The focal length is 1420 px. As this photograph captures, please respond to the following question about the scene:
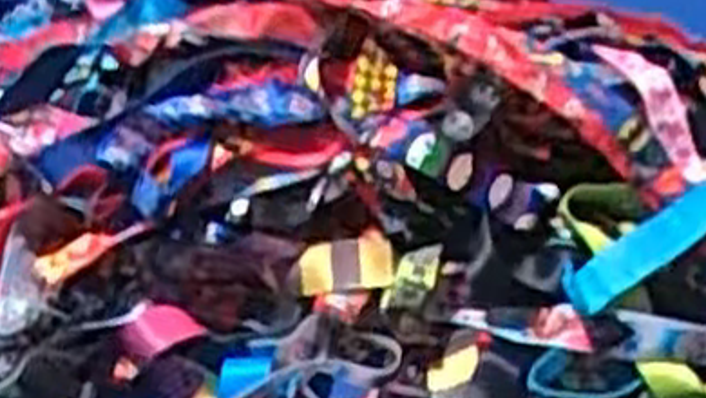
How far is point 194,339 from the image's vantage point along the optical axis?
2.066 ft

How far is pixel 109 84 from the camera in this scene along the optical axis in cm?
69.2

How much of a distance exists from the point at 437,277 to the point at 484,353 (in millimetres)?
39

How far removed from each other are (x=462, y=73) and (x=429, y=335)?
4.94 inches

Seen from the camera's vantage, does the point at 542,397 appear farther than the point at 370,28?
No

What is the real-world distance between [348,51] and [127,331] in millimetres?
178

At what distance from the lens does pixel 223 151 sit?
0.646m

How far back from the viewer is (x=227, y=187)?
0.653 metres

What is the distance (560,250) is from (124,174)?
200 millimetres

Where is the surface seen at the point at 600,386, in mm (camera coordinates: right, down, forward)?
(107, 81, 614)

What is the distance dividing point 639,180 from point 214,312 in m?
0.206

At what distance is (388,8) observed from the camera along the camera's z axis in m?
0.680

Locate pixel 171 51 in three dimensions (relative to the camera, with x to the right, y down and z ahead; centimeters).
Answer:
(-9.0, -7.3, 70.6)

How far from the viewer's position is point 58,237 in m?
0.662

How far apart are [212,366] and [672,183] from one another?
22.3 cm

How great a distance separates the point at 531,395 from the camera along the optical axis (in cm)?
61.2

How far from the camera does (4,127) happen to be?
68.5 centimetres

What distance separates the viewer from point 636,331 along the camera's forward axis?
2.003 feet

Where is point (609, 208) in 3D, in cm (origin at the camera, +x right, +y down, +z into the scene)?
(11.7, 0.5, 64.2)
